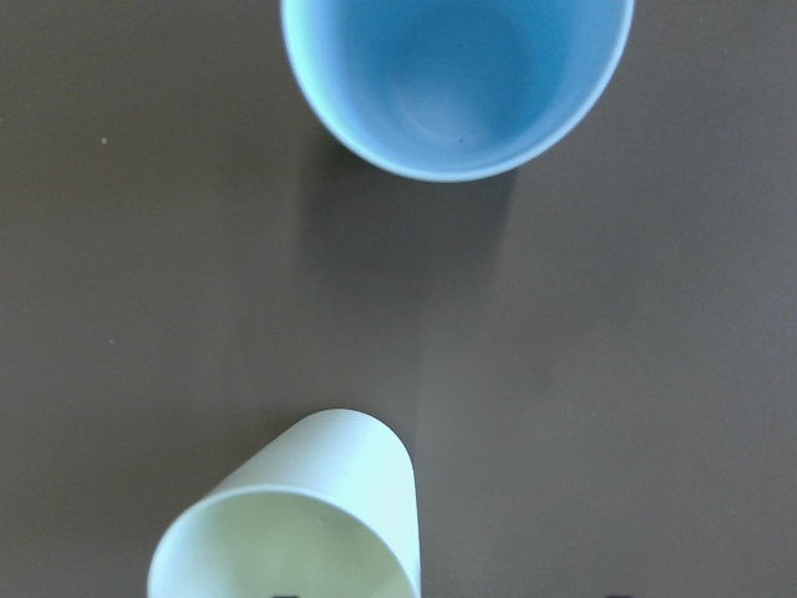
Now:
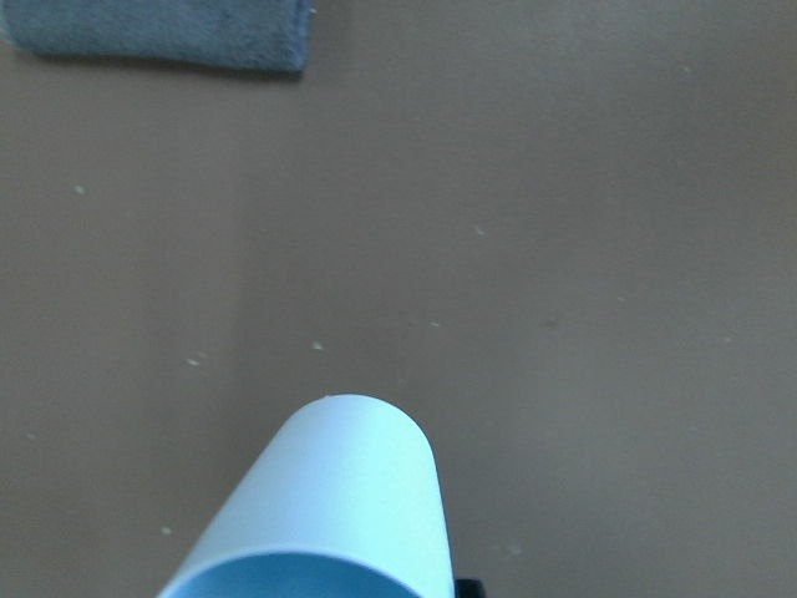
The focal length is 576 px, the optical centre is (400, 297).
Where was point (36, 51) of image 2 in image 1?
out of view
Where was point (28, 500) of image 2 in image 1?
out of view
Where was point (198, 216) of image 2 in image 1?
out of view
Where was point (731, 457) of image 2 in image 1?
[741, 55]
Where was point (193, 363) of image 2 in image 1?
out of view
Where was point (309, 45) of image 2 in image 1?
out of view
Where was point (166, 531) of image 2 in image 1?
[107, 143]
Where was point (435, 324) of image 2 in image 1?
out of view
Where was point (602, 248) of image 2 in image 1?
out of view
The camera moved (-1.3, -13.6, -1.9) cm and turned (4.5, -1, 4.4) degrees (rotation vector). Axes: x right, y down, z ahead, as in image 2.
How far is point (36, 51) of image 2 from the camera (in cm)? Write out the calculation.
In image 1: out of view, so can't triangulate
Estimated depth ≈ 22.6 cm
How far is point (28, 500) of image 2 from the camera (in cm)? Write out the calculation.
In image 1: out of view, so can't triangulate
Estimated depth ≈ 25.9 cm
